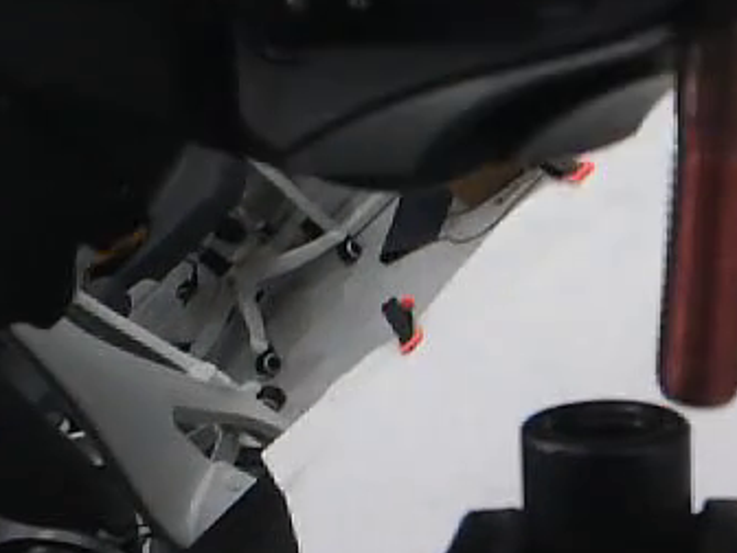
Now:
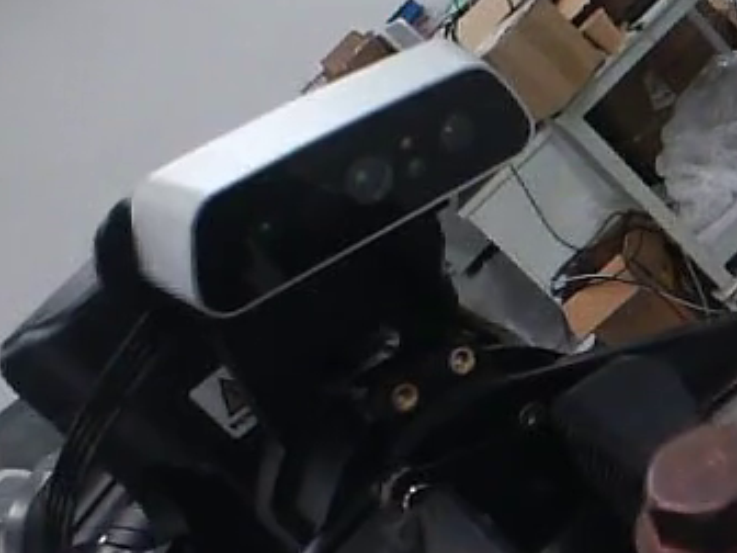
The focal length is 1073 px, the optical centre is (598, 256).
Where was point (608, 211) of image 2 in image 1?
hidden
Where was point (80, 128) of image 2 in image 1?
out of view
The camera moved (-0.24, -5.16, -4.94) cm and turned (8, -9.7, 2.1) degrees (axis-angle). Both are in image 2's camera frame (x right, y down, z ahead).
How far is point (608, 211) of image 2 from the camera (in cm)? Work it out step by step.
Match in image 1: hidden, so can't triangulate
Depth by eye ≈ 250.6 cm
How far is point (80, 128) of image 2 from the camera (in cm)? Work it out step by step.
Match in image 1: out of view, so can't triangulate
Depth by eye ≈ 309.0 cm
